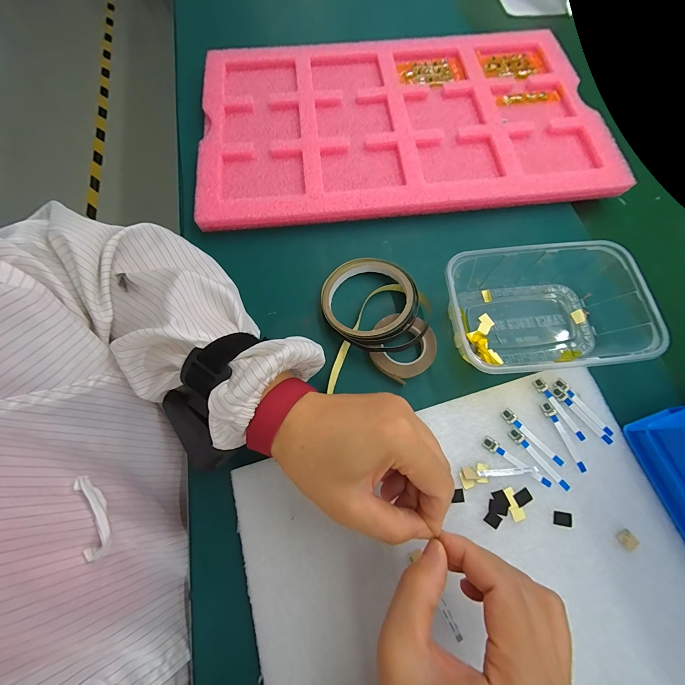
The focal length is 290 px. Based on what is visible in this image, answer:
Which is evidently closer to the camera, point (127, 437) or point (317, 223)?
point (127, 437)

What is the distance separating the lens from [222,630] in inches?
8.53

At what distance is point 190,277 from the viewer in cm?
22.6

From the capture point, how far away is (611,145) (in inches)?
13.88

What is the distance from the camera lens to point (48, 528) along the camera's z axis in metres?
0.166

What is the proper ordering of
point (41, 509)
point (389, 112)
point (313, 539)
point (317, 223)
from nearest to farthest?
1. point (41, 509)
2. point (313, 539)
3. point (317, 223)
4. point (389, 112)

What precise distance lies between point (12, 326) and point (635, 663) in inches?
18.38

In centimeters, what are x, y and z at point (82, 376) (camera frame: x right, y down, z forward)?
(-17.9, 2.4, 20.3)

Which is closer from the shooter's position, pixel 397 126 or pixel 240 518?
pixel 240 518

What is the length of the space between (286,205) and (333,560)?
334mm

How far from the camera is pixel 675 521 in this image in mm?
237

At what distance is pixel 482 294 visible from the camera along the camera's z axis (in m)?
0.310

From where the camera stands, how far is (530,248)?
0.273 m

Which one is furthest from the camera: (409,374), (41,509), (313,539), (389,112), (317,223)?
(389,112)

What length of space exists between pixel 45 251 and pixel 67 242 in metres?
0.019

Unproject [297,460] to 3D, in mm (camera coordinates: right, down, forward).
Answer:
(-27, 71, 176)

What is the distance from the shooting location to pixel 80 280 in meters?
0.214

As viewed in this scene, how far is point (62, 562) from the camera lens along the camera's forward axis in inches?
6.61

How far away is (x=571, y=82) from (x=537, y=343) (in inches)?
14.93

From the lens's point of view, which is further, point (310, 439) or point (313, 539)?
point (313, 539)

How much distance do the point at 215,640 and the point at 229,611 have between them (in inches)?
0.85

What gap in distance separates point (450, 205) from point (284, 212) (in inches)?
7.36

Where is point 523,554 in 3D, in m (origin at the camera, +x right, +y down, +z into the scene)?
(0.139, 0.163, 0.226)
